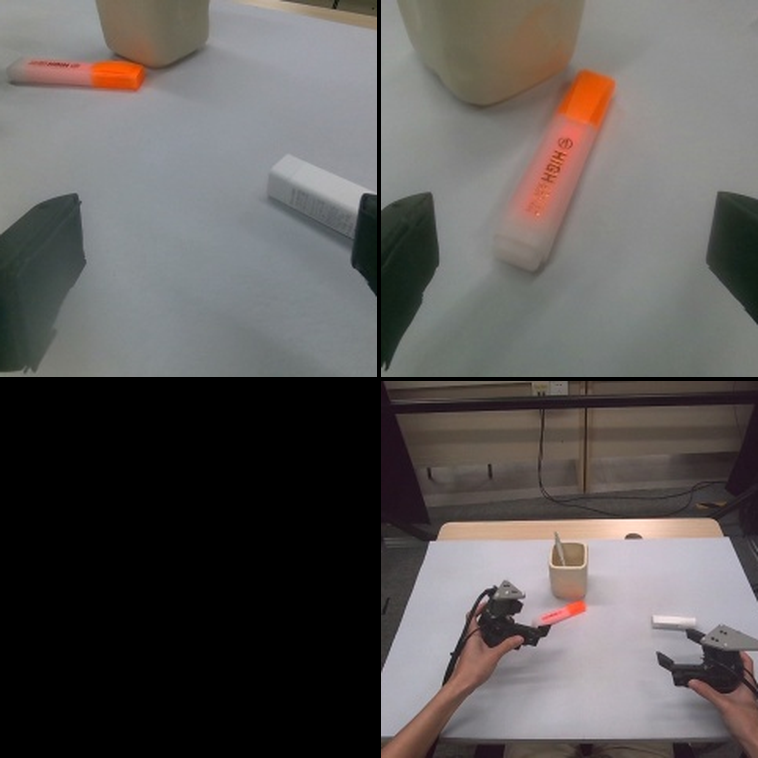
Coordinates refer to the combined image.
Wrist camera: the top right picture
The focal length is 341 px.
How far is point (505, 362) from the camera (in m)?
0.13
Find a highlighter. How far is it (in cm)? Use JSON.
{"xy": [553, 172], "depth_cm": 15.7}
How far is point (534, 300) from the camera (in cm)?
14.0
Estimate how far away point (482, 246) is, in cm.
15.1
